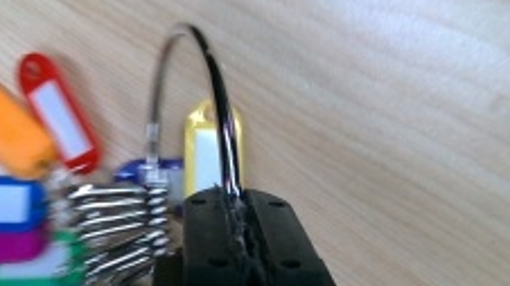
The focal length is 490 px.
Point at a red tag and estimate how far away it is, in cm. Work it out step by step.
Position in the image: (55, 106)
Endpoints: (27, 58), (93, 170)
Span in the image = sqrt((93 - 27)**2 + (170 - 58)**2) = 130 px
Actual span ~ 4.7 cm
Depth = focal length * actual span / span in the image = 490 * 4.7 / 130 = 17.7 cm
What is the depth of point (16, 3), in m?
0.180
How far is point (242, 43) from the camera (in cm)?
18.3
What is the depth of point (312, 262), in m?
0.082
